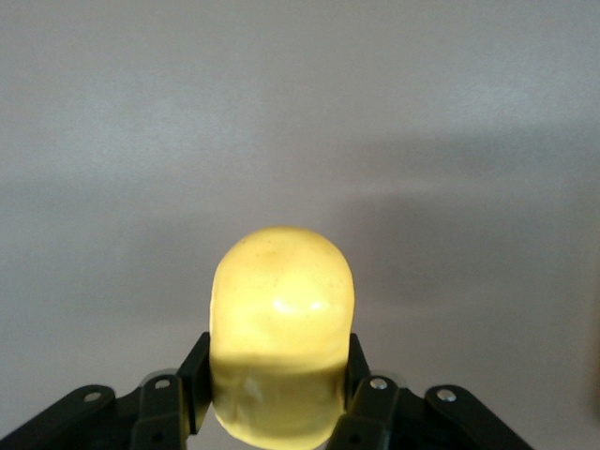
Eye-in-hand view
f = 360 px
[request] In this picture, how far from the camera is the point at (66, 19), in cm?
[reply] 27.8 centimetres
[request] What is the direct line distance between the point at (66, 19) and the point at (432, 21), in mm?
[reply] 278 millimetres
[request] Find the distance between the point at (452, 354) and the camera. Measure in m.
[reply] 0.319 metres
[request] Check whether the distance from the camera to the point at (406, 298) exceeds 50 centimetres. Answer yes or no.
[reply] no
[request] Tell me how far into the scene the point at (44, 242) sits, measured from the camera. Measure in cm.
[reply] 31.9 centimetres
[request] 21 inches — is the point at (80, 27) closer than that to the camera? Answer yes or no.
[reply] yes
